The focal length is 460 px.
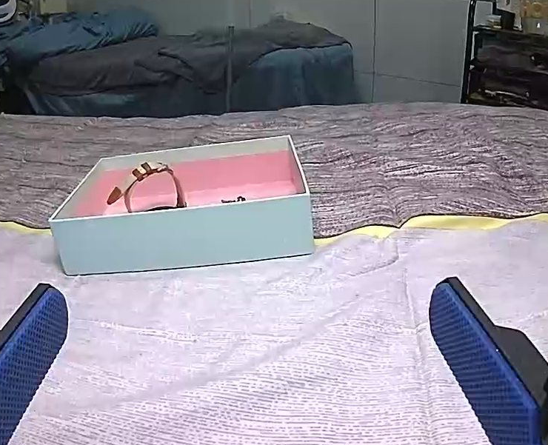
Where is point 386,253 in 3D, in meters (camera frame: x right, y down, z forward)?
(0.080, 0.023, 0.317)

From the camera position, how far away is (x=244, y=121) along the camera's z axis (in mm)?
686

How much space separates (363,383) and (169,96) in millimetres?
1118

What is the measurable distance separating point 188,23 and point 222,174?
1.855 m

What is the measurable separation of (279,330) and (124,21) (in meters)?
2.101

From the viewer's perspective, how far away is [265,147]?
0.449 meters

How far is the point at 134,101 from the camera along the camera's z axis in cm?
129.1

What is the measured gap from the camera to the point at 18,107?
1.792 m

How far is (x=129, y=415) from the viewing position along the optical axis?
0.205 m

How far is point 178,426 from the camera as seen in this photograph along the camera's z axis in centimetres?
19.8

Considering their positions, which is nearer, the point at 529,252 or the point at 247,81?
the point at 529,252

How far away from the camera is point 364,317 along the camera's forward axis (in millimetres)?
252

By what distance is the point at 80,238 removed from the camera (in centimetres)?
32.1

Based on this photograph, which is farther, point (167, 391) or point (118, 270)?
point (118, 270)

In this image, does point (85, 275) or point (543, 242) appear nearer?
point (543, 242)

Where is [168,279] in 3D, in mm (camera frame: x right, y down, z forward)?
(-76, 42, 323)

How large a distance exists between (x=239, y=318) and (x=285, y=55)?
3.355 ft

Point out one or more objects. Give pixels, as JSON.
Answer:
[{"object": "watch", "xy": [155, 189]}]
